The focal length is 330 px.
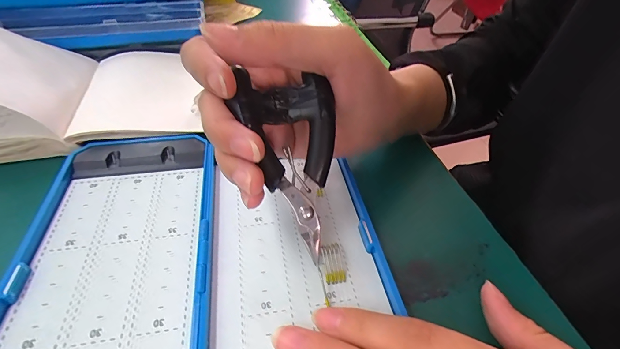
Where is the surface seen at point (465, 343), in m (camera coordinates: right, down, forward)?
(0.056, 0.061, 0.120)

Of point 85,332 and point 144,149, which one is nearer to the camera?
point 85,332

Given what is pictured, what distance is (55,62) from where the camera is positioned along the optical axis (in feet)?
0.925

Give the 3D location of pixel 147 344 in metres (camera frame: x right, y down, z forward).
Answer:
(-0.069, 0.072, 0.139)

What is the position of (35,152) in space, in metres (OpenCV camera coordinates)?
(-0.185, -0.014, 0.225)

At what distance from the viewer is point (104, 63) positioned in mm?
314

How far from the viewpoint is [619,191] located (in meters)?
0.166

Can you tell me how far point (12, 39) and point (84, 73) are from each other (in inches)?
2.25

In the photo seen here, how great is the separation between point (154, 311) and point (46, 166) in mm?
157

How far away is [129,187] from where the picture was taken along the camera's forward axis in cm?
20.6

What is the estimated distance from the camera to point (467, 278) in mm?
169

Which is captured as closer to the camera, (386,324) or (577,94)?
(386,324)

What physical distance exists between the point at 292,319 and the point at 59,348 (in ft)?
0.319

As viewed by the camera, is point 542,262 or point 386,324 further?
point 542,262

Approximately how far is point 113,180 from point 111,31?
0.551 ft

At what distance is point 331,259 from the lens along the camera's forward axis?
17.0cm

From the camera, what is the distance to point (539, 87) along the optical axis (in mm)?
228

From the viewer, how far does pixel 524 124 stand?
0.808ft

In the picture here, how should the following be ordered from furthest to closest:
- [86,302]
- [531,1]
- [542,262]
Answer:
[531,1] → [542,262] → [86,302]

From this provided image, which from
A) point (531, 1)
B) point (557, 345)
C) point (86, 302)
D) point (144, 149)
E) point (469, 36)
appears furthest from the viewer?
point (469, 36)

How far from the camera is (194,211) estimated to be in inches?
7.61
